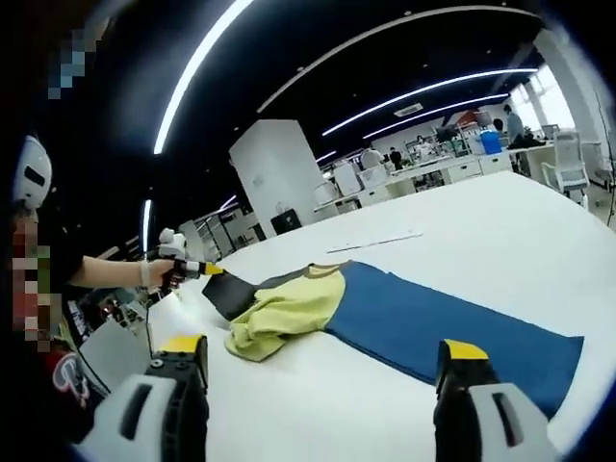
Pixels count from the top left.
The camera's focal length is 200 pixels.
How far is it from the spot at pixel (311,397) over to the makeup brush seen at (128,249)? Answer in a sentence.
I can't tell, because I don't see any makeup brush.
Along the viewing direction, how far away is the spot at pixel (349,254)? Answer in a sentence.
The spot at pixel (349,254) sits 52.0 centimetres from the camera.
Check whether the distance from the camera to the strip seen at (375,243) is below 70 centimetres.
Yes.
